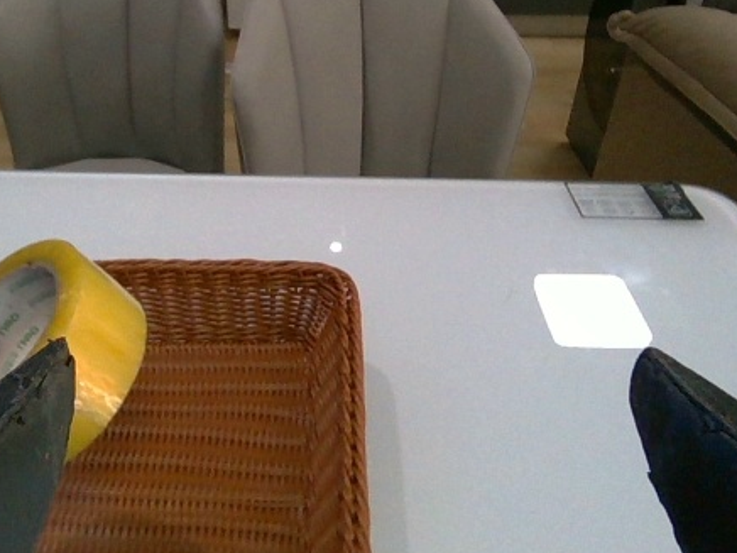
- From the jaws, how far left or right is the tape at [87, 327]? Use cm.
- 11.3 cm left.
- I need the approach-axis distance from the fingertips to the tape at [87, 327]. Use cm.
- Approximately 18.3 cm.
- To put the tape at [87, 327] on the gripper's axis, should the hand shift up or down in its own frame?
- Down.
